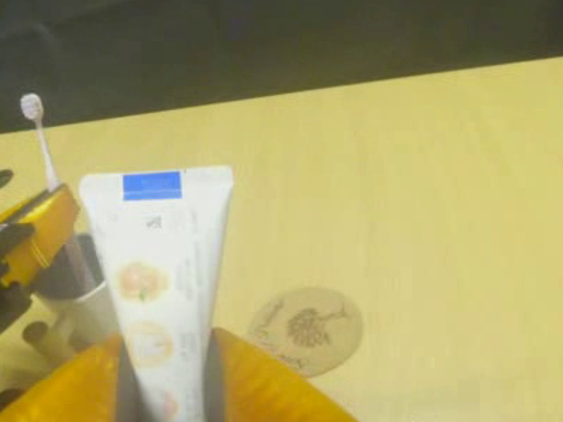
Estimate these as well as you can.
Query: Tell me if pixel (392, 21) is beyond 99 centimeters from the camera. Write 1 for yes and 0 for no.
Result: 0
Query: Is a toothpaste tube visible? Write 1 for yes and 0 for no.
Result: 1
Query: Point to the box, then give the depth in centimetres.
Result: No box in view, so I can't say.
